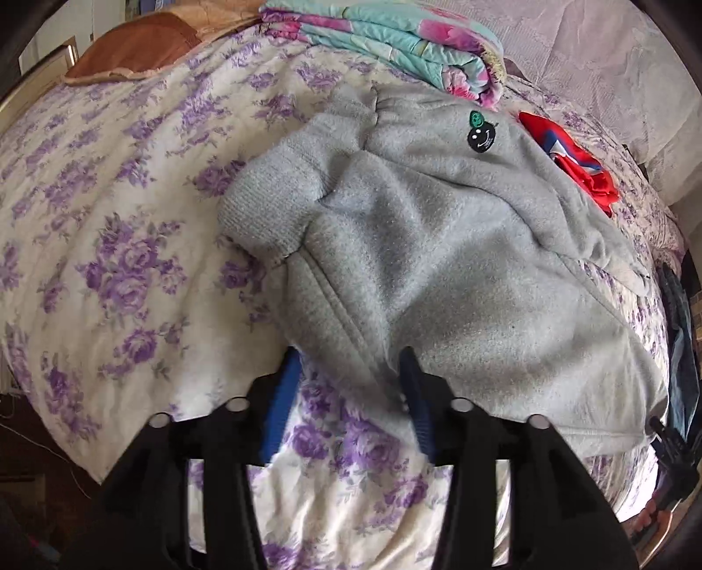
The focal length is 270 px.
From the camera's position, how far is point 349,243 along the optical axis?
0.124 meters

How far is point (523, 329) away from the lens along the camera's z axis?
14.3 cm

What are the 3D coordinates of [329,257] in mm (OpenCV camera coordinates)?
(-9, -13, 119)

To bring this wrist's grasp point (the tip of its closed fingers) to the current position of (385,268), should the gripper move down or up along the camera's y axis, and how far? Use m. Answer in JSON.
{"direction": "up", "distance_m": 0.044}

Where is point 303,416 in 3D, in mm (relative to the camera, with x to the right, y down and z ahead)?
(-21, 60, 115)

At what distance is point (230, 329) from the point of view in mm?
122

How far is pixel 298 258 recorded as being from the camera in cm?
12.0

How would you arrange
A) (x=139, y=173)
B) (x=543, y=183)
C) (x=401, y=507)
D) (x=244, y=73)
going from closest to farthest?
(x=401, y=507), (x=139, y=173), (x=543, y=183), (x=244, y=73)

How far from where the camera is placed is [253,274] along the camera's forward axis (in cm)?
13.8

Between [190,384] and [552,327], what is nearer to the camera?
[190,384]

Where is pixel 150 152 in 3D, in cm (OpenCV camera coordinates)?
(-15.2, -10.4, 14.6)

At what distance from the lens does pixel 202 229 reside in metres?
0.143

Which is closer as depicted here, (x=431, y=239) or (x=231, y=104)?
(x=431, y=239)

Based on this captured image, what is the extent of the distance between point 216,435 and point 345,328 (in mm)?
67

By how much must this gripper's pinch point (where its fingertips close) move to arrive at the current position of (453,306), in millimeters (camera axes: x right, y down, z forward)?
(56, -25, 7)

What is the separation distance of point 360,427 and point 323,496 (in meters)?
0.041

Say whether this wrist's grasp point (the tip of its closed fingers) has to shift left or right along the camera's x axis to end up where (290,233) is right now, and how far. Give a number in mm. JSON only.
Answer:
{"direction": "left", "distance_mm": 27}

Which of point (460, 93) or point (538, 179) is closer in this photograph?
point (538, 179)

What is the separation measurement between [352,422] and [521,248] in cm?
18.2

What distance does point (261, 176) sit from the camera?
124 mm

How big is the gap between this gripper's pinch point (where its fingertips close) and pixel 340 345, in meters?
0.023

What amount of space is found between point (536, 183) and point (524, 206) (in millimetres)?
37

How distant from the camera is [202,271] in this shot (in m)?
0.131

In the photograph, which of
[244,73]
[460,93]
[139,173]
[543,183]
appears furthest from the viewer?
[460,93]

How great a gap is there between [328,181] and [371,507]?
0.171 meters

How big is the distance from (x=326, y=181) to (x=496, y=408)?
0.149 m

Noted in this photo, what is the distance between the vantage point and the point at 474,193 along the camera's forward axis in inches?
6.35
